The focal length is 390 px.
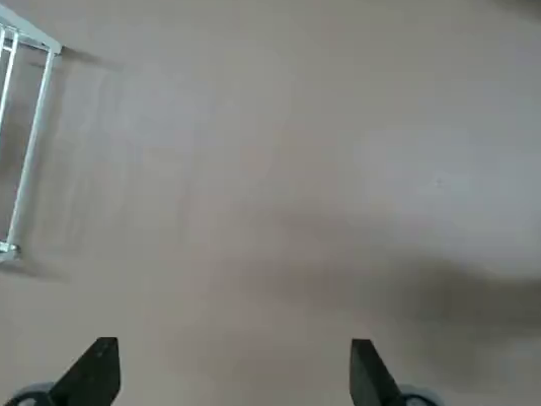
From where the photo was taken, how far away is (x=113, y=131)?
56.9 centimetres

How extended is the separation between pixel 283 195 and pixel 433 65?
30.0 centimetres

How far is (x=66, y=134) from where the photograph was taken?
563 mm

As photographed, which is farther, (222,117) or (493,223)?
(493,223)

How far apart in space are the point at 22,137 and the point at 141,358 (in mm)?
377

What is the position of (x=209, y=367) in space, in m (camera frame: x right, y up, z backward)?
(-0.098, -0.264, -0.616)

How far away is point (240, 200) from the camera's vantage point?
59.7 cm

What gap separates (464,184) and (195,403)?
0.555 meters

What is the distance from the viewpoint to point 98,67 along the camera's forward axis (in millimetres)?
559

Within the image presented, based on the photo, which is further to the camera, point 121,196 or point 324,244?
point 324,244

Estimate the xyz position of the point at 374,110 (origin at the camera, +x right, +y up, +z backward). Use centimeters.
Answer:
(15.7, 14.0, -60.4)

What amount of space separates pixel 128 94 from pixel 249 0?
8.71 inches

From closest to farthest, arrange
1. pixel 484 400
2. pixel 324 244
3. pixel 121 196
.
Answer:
pixel 121 196 → pixel 324 244 → pixel 484 400

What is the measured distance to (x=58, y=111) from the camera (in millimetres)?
559

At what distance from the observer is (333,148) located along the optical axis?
1.979ft

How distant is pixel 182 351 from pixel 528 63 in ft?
2.293

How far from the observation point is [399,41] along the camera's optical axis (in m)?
0.598

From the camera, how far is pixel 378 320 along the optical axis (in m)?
0.636

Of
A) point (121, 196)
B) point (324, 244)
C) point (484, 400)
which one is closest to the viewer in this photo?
point (121, 196)

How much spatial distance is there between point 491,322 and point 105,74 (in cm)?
72.2

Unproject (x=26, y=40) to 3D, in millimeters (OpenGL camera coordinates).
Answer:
(-340, 227, -541)

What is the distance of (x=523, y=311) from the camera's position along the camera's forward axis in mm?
658
